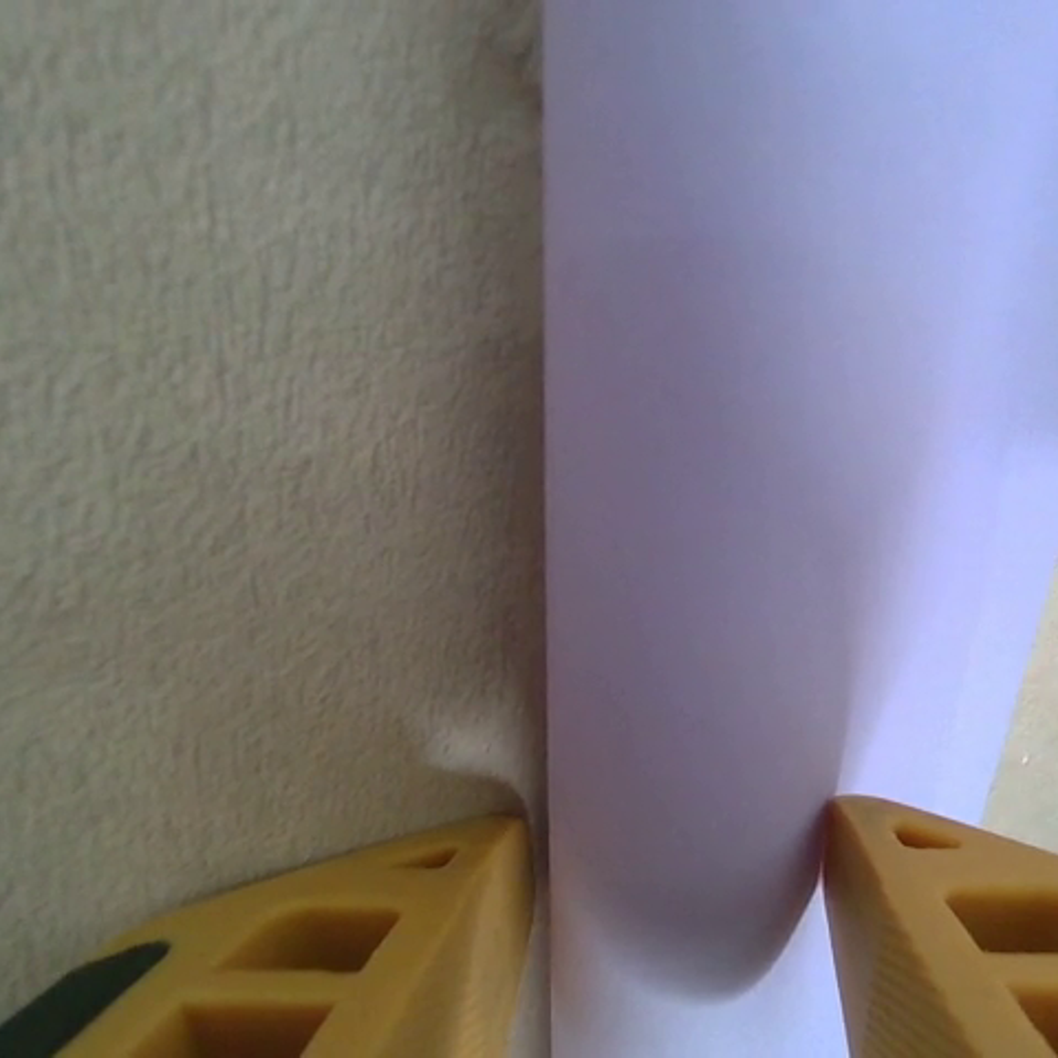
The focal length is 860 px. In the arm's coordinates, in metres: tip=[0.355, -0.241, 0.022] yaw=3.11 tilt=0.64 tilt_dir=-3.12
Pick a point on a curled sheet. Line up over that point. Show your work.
Curled sheet: at (849, 225)
Spot straight below the gripper: (664, 837)
Gap right in the image ≈ 0.015 m
Gap up in the image ≈ 0.063 m
Image right, in the arm's axes = (cos(yaw), sin(yaw)) = (cos(3.11), sin(3.11)) = (-1.000, 0.032)
Image up, in the arm's axes = (-sin(yaw), cos(yaw)) = (-0.032, -1.000)
Move = gap right * image right + gap up * image up = 0.015 * (-1.000, 0.032) + 0.063 * (-0.032, -1.000) = (-0.017, -0.063) m
New position = tip + move = (0.355, -0.241) + (-0.017, -0.063) = (0.338, -0.304) m
Distance to move = sqrt((-0.017)^2 + (-0.063)^2) = 0.065 m
Lined up to begin with (within 0.02 m)? 0.065 >= 0.02, so no
